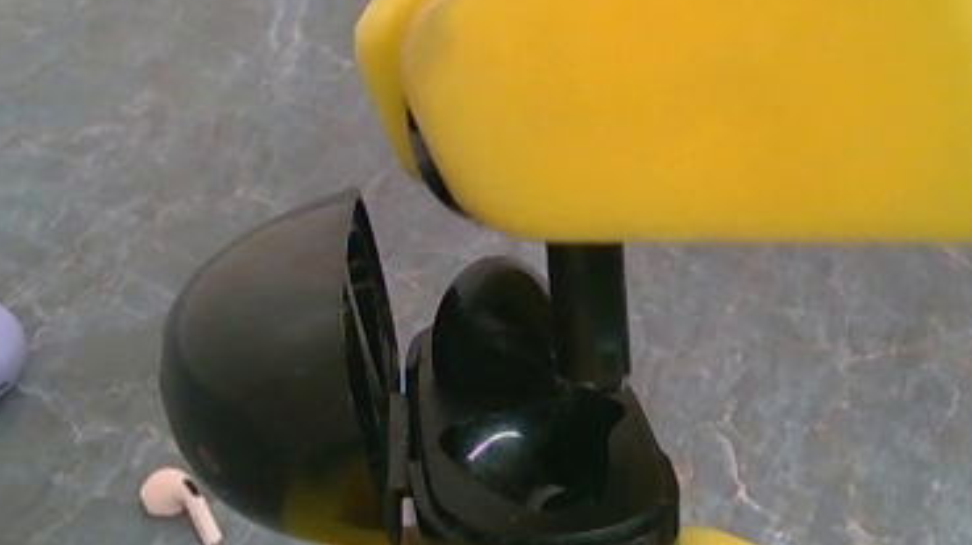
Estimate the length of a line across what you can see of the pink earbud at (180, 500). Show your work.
Real size: about 2.8 cm
Edge pixels: (147, 482), (218, 522)
Apparent size = sqrt((218 - 147)^2 + (522 - 482)^2) = 81 px
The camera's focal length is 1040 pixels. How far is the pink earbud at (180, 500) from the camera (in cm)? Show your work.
Distance from the camera = focal length * real size / apparent size = 1040 * 2.8 / 81 = 36.0 cm
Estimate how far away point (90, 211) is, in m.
0.450
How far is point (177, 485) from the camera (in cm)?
34.4
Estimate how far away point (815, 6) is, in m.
0.055
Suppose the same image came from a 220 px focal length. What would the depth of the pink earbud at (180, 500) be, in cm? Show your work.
Distance from the camera = focal length * real size / apparent size = 220 * 2.8 / 81 = 7.6 cm
